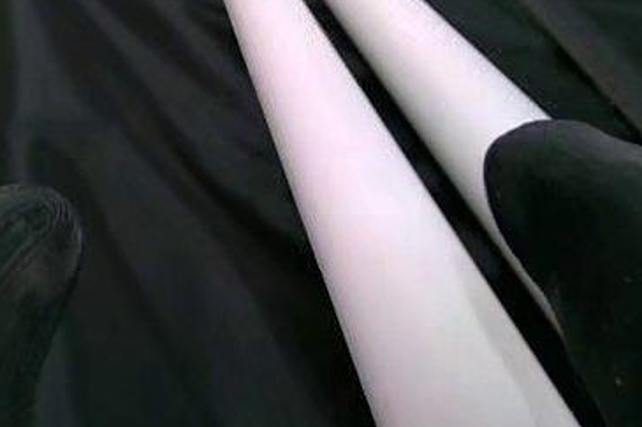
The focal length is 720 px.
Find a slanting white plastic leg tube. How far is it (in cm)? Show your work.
Location: (452, 94)
Edges: (405, 115), (486, 59)
Size in the image = sqrt((486 - 405)^2 + (115 - 59)^2) = 98 px
Real size: about 3.2 cm
Distance from the camera = focal length * real size / size in the image = 720 * 3.2 / 98 = 23.5 cm
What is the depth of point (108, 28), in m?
0.322
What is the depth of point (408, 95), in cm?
23.6
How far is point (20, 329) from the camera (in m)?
0.076
